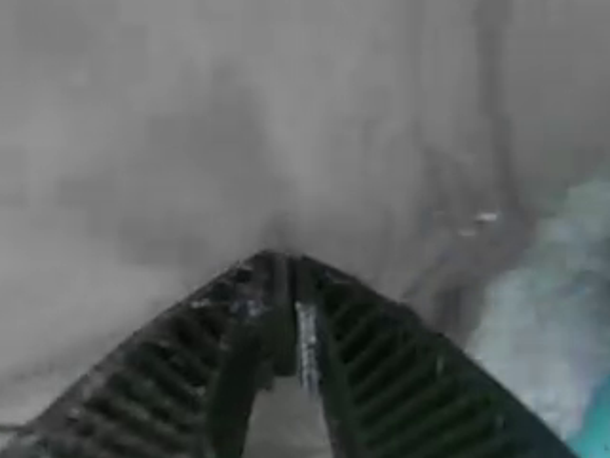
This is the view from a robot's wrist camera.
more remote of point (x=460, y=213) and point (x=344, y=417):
point (x=460, y=213)
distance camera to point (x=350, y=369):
11 centimetres
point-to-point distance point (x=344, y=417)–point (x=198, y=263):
4 centimetres
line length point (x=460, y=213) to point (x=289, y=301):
3 centimetres
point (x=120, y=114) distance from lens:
12 centimetres
